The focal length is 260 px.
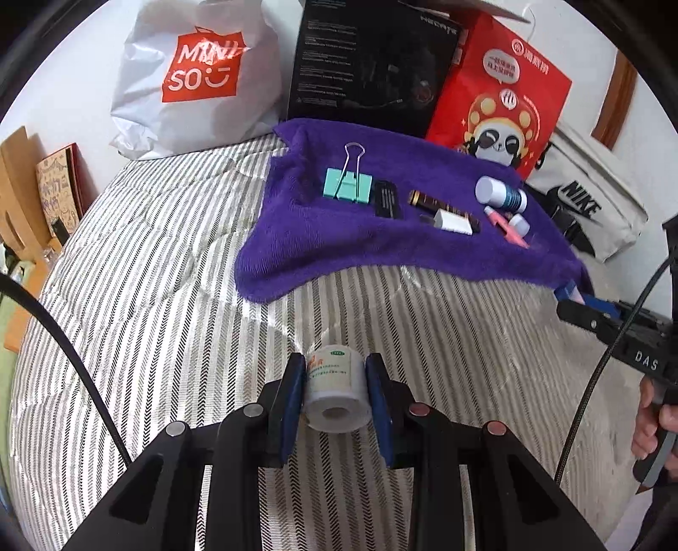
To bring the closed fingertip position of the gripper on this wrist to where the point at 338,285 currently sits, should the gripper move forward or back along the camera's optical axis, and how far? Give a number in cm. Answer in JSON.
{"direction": "forward", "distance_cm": 4.0}

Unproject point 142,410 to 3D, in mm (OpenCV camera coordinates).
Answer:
(-102, 62, 100)

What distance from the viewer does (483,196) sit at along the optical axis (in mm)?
272

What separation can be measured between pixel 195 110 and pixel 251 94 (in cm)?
6.7

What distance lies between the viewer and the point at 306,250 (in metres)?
0.15

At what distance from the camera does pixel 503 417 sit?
128 mm

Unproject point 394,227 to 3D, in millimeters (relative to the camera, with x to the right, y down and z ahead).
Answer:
(38, -43, 160)

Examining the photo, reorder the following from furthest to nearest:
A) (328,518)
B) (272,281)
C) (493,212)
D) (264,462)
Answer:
(493,212) → (272,281) → (328,518) → (264,462)

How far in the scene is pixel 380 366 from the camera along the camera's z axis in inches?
4.14

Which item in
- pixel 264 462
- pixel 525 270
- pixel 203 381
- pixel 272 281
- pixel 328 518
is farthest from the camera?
pixel 525 270

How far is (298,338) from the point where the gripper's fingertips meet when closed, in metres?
0.03

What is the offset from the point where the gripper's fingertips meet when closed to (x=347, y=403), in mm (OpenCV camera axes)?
(5, 7, -36)

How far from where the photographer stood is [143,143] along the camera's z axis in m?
0.22

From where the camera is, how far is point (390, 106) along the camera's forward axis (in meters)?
0.28

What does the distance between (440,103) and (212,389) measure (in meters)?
0.42

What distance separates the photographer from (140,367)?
11.3cm

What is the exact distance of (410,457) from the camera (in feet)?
0.21

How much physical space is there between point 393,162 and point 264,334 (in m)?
0.26

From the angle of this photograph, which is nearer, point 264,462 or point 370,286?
point 264,462

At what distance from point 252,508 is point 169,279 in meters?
0.15

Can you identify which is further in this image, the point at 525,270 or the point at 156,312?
the point at 525,270

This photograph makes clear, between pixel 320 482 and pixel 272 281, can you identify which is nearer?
pixel 320 482

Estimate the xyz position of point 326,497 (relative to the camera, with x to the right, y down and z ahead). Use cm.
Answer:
(-0.3, 9.5, 9.4)

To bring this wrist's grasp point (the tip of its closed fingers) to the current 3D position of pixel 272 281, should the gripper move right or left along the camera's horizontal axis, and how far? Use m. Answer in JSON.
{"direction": "left", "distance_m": 0.037}

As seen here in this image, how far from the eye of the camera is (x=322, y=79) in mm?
249

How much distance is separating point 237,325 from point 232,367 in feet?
0.09

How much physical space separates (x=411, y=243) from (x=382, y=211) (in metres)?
0.05
